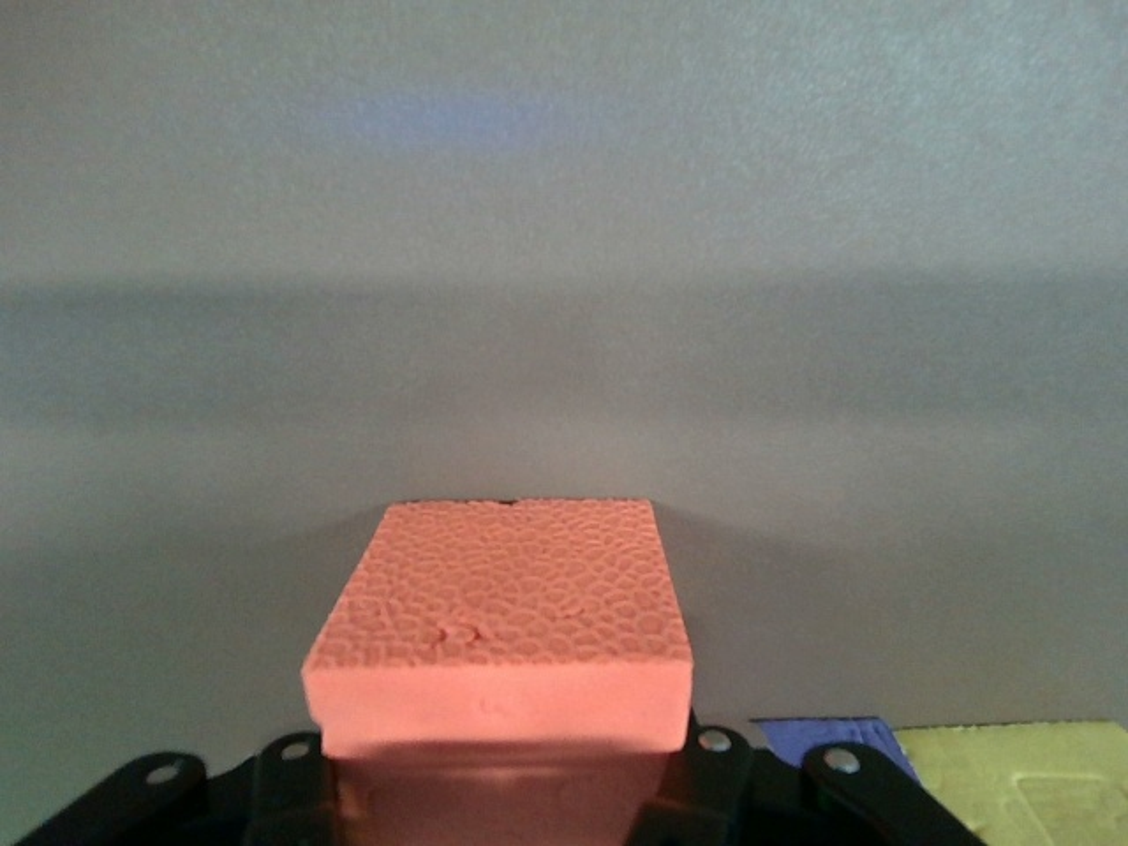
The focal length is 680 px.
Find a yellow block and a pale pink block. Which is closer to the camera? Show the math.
Yellow block: at (1031, 783), depth ≈ 16.1 cm
Pale pink block: at (496, 626), depth ≈ 11.4 cm
Comparison: 11.4 < 16.1
Closer to the camera: pale pink block
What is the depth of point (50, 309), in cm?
14.2
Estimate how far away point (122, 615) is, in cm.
16.7
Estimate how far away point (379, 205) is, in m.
0.14
